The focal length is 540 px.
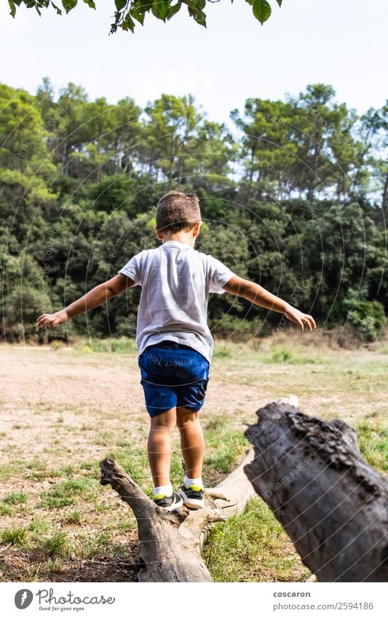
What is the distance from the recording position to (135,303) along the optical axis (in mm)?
13625

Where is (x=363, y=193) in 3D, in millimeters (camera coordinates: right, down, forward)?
(3489, -2366, 11203)

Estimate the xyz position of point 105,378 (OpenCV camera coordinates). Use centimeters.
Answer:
(-151, 120, 931)

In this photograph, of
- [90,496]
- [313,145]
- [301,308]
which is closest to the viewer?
[90,496]

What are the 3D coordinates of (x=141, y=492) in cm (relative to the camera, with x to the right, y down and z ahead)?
(-24, 84, 251)

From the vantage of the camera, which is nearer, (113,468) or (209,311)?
(113,468)

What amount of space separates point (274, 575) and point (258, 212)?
482cm

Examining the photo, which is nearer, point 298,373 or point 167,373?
point 167,373

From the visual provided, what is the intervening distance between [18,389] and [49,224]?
13310 millimetres

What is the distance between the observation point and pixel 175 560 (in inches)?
90.5

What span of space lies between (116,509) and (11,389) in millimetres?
4918

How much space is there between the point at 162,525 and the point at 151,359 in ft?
2.42

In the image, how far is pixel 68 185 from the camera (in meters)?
24.7

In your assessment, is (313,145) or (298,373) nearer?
(313,145)

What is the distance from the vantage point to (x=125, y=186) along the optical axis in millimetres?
16328

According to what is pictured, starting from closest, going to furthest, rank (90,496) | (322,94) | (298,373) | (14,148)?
(90,496) < (322,94) < (298,373) < (14,148)

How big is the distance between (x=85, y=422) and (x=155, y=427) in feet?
12.1

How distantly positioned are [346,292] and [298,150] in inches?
405

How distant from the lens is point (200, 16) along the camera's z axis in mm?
2770

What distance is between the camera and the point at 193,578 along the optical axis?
2.20 m

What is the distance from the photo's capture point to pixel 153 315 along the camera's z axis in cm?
251

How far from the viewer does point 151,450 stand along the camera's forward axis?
2449 mm

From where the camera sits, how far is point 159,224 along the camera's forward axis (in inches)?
105
